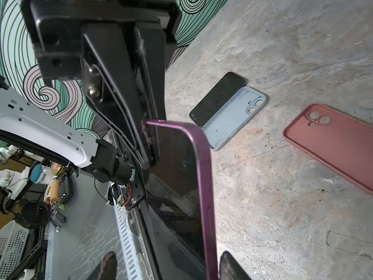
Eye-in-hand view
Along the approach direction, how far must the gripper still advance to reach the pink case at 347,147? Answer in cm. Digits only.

18.2

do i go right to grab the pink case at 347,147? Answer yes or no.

yes

